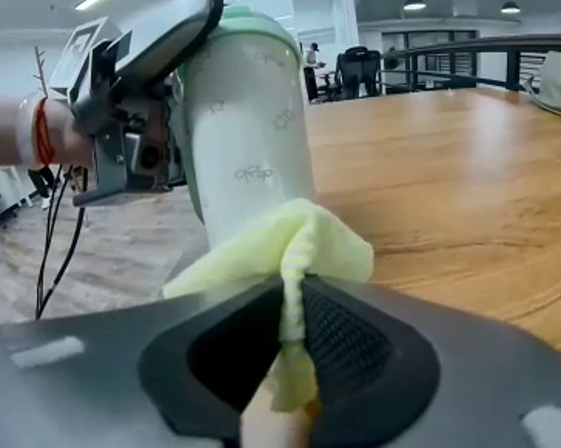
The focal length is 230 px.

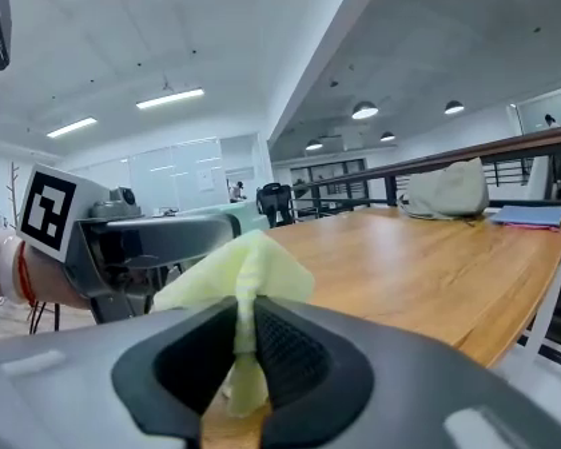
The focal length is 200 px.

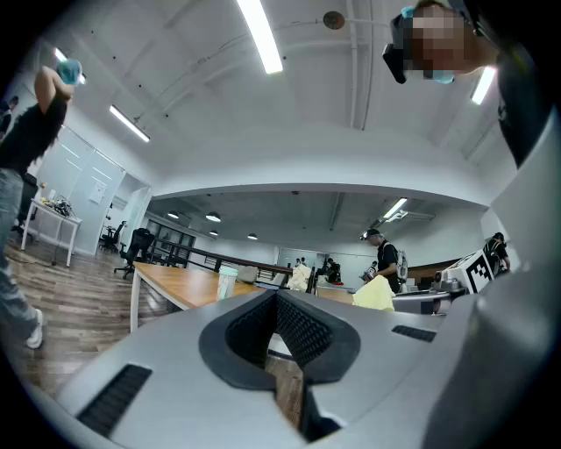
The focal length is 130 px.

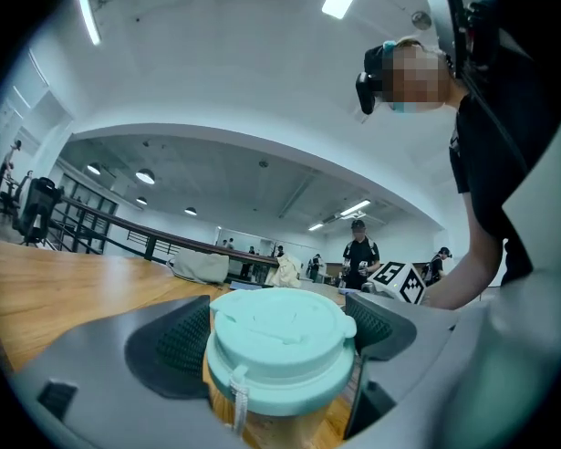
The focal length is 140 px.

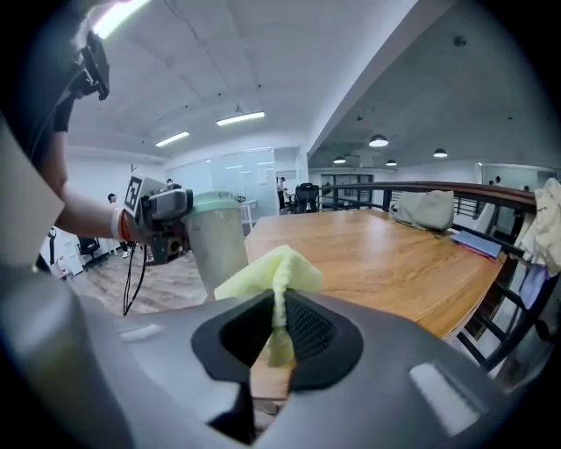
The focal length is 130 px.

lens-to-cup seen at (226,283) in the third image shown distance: 560 mm
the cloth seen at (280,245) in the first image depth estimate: 119 mm
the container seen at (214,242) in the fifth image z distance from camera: 157 mm
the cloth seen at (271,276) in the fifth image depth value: 112 mm
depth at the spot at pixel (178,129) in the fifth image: 3170 mm
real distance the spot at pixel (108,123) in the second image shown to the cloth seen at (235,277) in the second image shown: 5378 mm
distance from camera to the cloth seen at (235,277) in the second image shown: 113 mm
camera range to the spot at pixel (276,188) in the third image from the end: 1990 mm
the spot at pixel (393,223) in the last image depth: 574 mm
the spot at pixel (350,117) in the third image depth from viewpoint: 1837 mm
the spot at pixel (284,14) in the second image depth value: 1620 mm
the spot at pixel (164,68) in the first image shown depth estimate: 109 mm
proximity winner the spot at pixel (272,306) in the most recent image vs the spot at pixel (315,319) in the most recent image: The spot at pixel (315,319) in the most recent image
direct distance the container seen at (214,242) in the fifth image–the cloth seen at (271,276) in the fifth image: 91 mm
